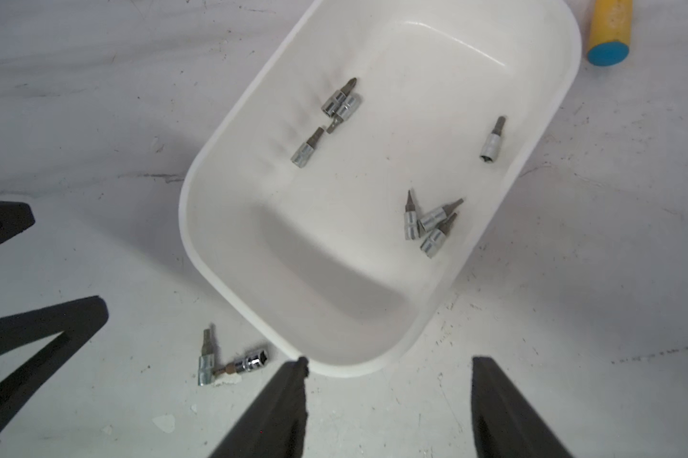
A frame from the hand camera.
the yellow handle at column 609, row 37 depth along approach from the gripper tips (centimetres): 18.6
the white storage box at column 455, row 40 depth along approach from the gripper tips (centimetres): 22.2
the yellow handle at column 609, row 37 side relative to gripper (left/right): right
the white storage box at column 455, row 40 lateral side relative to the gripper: right
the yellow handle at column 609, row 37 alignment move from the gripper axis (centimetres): 15.5 right, 7.9 up
